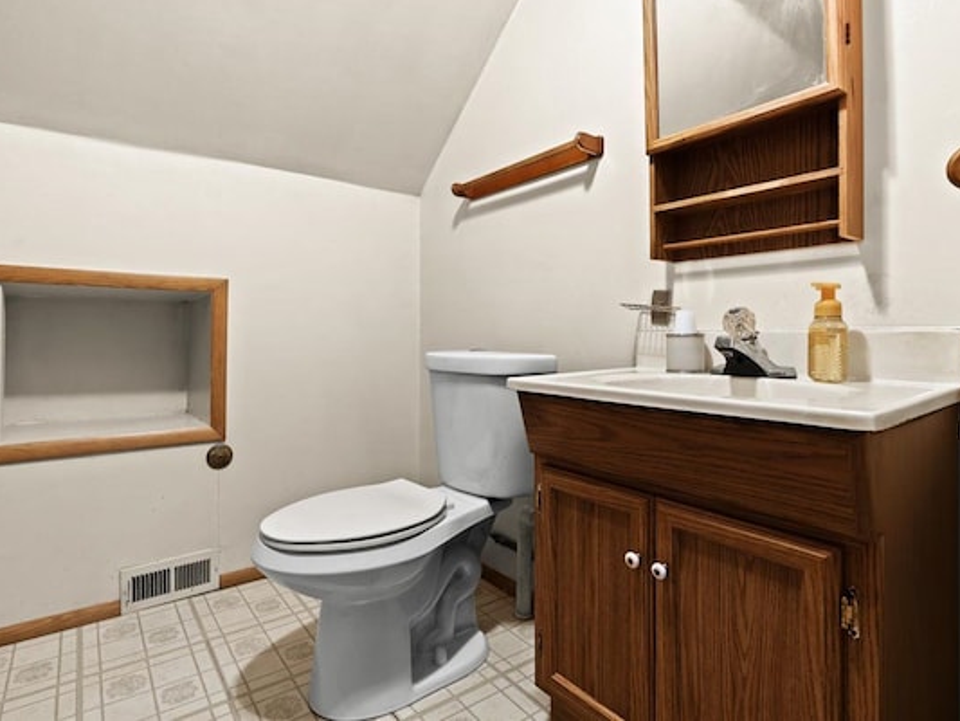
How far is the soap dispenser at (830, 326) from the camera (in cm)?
106.9
